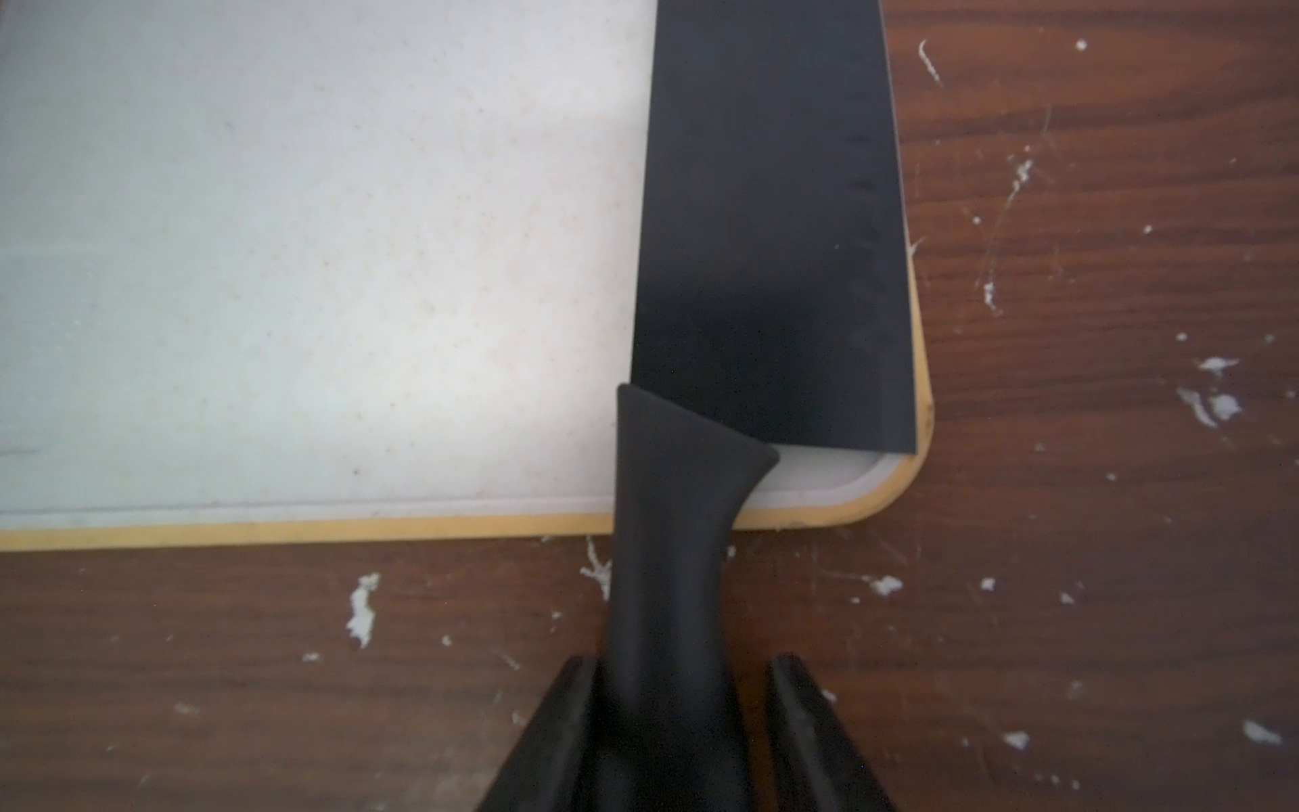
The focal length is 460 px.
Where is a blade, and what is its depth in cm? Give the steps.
Position in the image: (773, 289)
Edge pixels: (642, 226), (903, 226)
Span in the image = 903 − 642 = 261 px
Real span ≈ 6.7 cm
Distance = focal length × real span / span in the image = 460 × 6.7 / 261 = 11.8 cm
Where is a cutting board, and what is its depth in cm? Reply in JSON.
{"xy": [322, 198], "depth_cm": 12.7}
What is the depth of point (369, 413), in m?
0.114
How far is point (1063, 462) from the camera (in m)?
0.109
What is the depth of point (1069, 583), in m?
0.103
